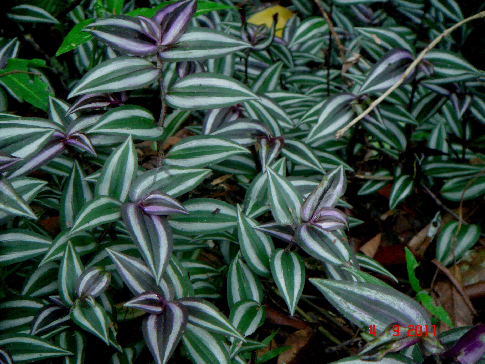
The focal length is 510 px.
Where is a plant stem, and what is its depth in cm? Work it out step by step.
Pixel: (161, 113)
Endpoints: (159, 56), (160, 166)
Apparent span = √((160 - 159)² + (166 - 56)²) = 110 px
Actual span ≈ 7.7 cm
Depth = focal length × actual span / apparent span = 510 × 7.7 / 110 = 35.7 cm
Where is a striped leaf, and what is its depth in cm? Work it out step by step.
Pixel: (371, 303)
Endpoints: (309, 280), (429, 320)
Apparent span = √((429 - 309)² + (320 - 280)²) = 126 px
Actual span ≈ 6.6 cm
Depth = focal length × actual span / apparent span = 510 × 6.6 / 126 = 26.7 cm
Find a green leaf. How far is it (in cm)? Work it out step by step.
Pixel: (91, 318)
Endpoints: (74, 303), (108, 337)
Apparent span = √((108 - 74)² + (337 - 303)²) = 48 px
Actual span ≈ 2.9 cm
Depth = focal length × actual span / apparent span = 510 × 2.9 / 48 = 30.8 cm
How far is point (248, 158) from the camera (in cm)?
43.7
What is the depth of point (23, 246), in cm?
33.7
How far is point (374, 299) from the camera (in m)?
0.26
